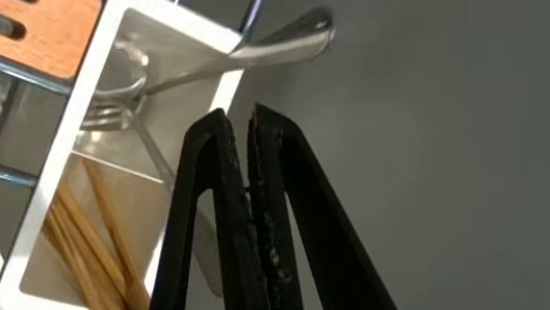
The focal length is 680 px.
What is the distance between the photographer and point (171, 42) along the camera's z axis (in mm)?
319

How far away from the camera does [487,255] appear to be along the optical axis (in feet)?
0.699

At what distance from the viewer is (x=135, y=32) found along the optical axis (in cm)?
31.3

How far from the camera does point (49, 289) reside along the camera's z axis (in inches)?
11.44

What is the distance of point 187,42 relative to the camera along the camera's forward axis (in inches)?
12.43

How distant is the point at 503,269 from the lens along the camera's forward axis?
0.678 ft

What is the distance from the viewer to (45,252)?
1.016ft

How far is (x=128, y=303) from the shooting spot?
0.960 ft

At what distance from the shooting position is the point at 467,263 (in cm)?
21.7

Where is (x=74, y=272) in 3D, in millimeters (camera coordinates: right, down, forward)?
(-94, 54, 307)
